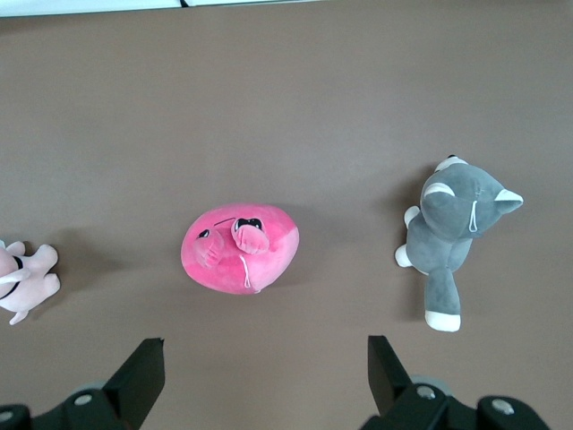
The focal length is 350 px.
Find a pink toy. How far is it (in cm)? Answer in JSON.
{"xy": [239, 245], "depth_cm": 46.7}
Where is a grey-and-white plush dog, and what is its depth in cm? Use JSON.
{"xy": [462, 202], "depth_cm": 48.5}
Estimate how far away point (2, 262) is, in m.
0.520
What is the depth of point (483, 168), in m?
0.630
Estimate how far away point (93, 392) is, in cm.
10.8
